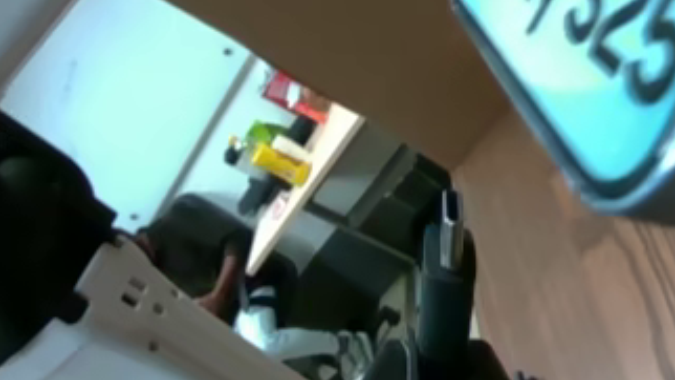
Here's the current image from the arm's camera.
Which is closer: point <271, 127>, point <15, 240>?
Point <15, 240> is nearer the lens.
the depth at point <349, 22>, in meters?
Around 0.84 meters.
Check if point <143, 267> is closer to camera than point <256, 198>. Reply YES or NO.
YES
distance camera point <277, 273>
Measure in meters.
About 3.16 meters from the camera.
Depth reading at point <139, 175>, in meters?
I'd say 2.94 meters.
